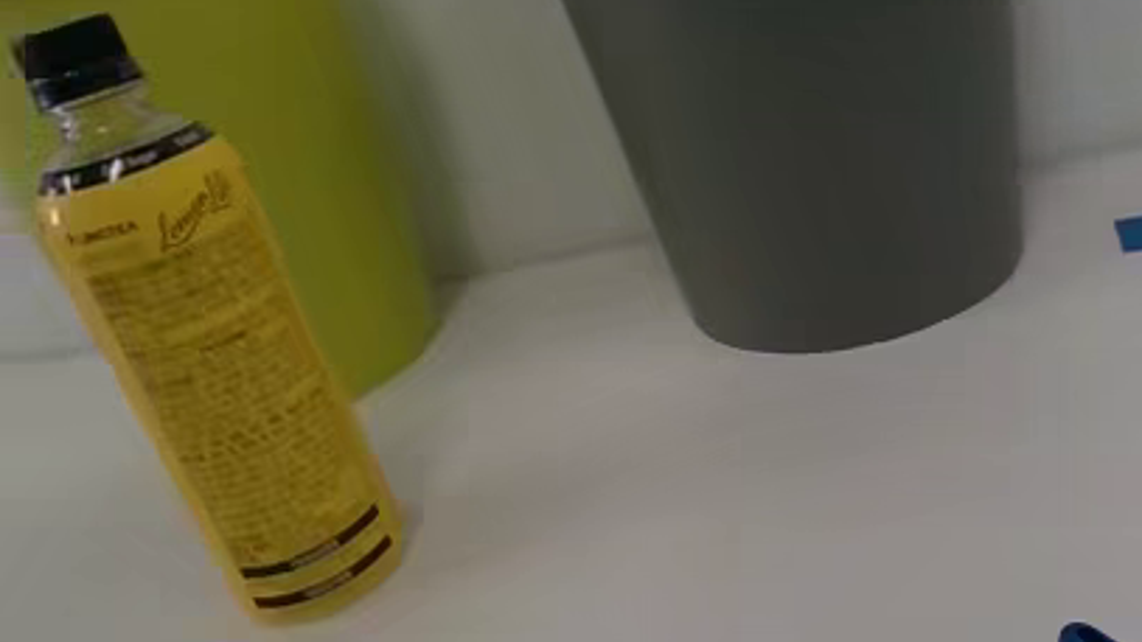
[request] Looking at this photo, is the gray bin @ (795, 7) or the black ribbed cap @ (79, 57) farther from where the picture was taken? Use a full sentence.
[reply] Between the gray bin @ (795, 7) and the black ribbed cap @ (79, 57), the object deeper in the scene is the gray bin.
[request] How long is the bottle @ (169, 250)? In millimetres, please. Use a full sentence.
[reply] The length of the bottle @ (169, 250) is about 203 millimetres.
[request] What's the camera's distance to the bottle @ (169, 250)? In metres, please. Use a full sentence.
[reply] From the lens, the bottle @ (169, 250) is about 0.324 metres away.
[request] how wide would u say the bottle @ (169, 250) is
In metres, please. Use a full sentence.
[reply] The true width of the bottle @ (169, 250) is 0.057 metres.
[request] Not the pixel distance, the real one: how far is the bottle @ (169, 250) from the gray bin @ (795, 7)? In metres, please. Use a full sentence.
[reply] A straight line from the bottle @ (169, 250) to the gray bin @ (795, 7) would be 0.226 metres long.
